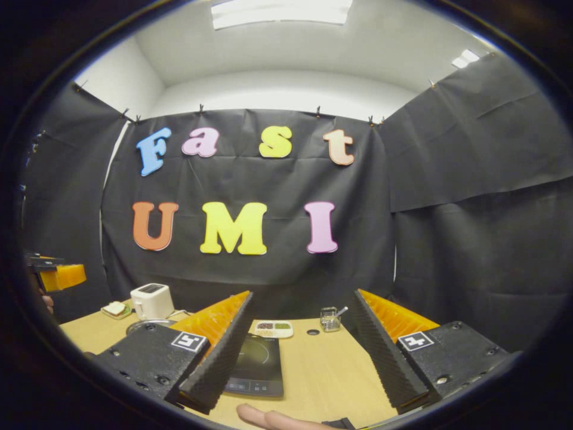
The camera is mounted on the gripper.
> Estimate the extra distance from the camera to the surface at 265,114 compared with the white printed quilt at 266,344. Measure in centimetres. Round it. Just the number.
Not in view
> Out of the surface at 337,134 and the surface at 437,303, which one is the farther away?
surface at 337,134
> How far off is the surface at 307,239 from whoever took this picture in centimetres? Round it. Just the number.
99
